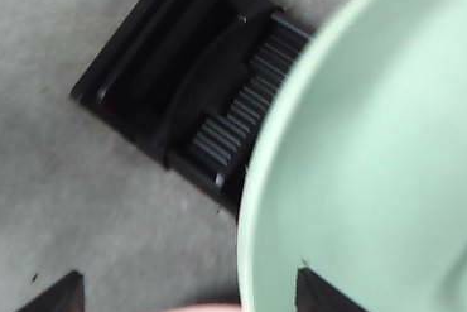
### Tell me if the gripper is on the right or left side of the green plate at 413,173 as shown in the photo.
left

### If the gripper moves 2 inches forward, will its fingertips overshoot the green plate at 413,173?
No.

